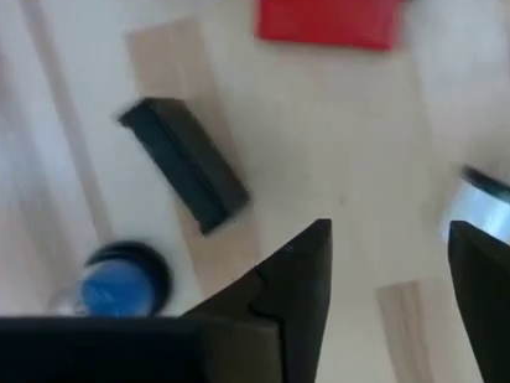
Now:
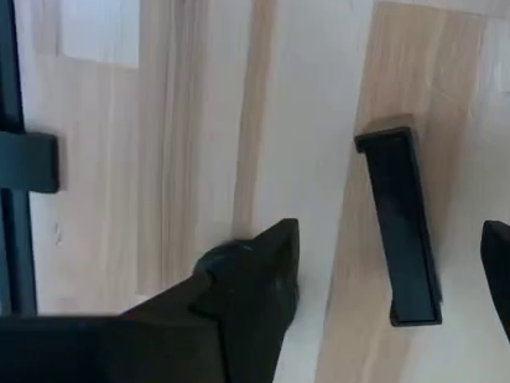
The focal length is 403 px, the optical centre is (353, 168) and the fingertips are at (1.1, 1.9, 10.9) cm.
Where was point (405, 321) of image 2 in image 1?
[207, 229]
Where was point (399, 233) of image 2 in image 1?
[173, 167]
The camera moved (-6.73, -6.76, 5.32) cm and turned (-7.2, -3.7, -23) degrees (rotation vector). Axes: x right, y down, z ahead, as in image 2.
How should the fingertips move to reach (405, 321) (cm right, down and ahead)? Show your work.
Match in image 1: (207, 229)
Lens distortion: small
Corrected for the turn = (207, 229) rotated by (7.2, 3.7, 23) degrees = (234, 123)
Shift in y = 123 - 321 = -198 px
Pixels from centre = 123 - 168 = -45 px
Depth = (focal length * move down - pixels from centre * move ahead) / shift = (403 * (-6.76) - (-45) * 5.32) / (-198) = (-2724.28 - (-239.4)) / (-198) = -2484.88 / (-198) = 12.5 cm
Right of the camera = (x - centre x) * depth / focal length = (405 - 353) * 12.5 / 403 = 1.6 cm
Down from the camera = (y - centre y) * depth / focal length = (321 - 168) * 12.5 / 403 = 4.7 cm
Offset = (right, down, depth) - fingertips = (1.6, 4.7, 12.5) - (1.1, 1.9, 10.9) = (0.5, 2.8, 1.6) cm
Between the fingers? no
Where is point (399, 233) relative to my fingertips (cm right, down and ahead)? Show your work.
Match in image 1: (173, 167)
Lens distortion: small
Corrected for the turn = (173, 167) rotated by (7.2, 3.7, 23) degrees = (224, 53)
Shift in y = 53 - 233 = -180 px
Pixels from centre = 53 - 168 = -115 px
Depth = (focal length * move down - pixels from centre * move ahead) / shift = (403 * (-6.76) - (-115) * 5.32) / (-180) = (-2724.28 - (-611.8)) / (-180) = -2112.48 / (-180) = 11.7 cm
Right of the camera = (x - centre x) * depth / focal length = (399 - 353) * 11.7 / 403 = 1.3 cm
Down from the camera = (y - centre y) * depth / focal length = (233 - 168) * 11.7 / 403 = 1.9 cm
Offset = (right, down, depth) - fingertips = (1.3, 1.9, 11.7) - (1.1, 1.9, 10.9) = (0.2, 0.0, 0.8) cm
Between the fingers? maybe
